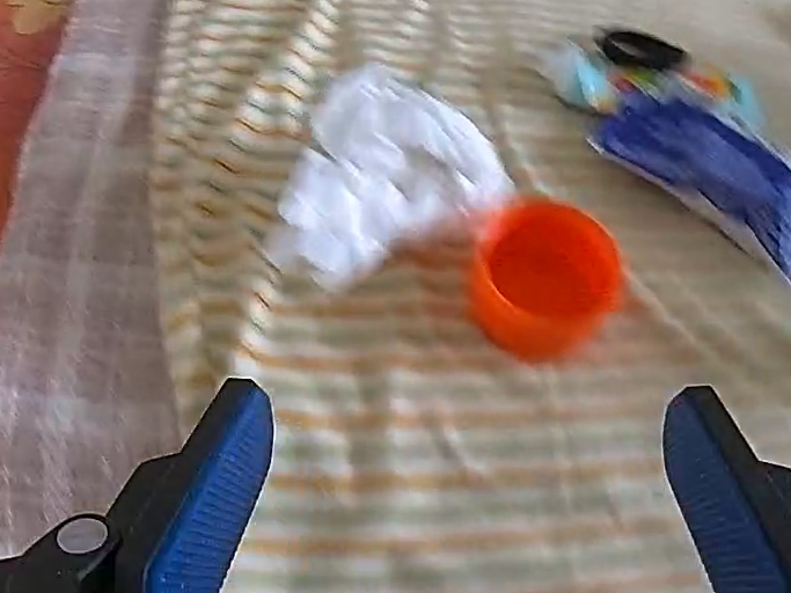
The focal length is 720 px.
Input: Is the orange cap more than 10 centimeters wide, edge to edge? Return a boolean.
Output: false
Input: Guess how far the orange cap is from the lens. Give it in centimetres.
Output: 22.4 centimeters
